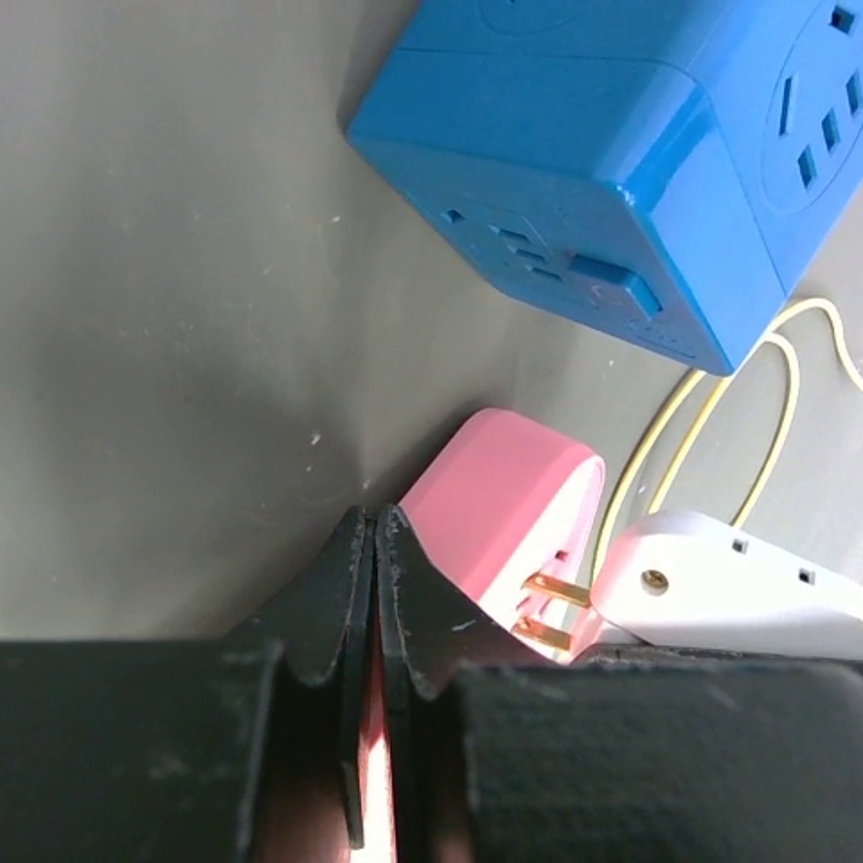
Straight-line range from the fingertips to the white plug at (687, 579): 6.7 centimeters.
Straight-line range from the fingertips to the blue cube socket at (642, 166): 9.0 centimeters.
